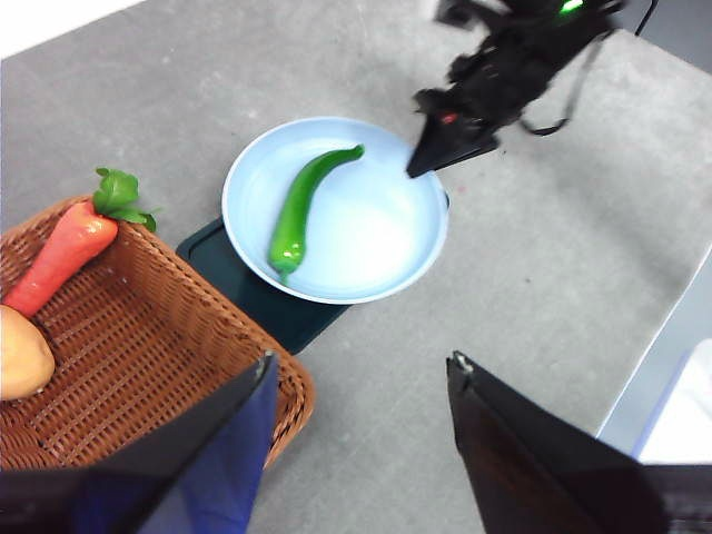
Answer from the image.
The width of the light-blue plate is 0.219 metres.
The vector from the brown wicker basket at (135,368) to the long glossy green pepper at (302,210) has a length of 0.203 metres.
Straight-line distance, the light-blue plate at (384,238) to the potato at (20,354): 0.325 metres.
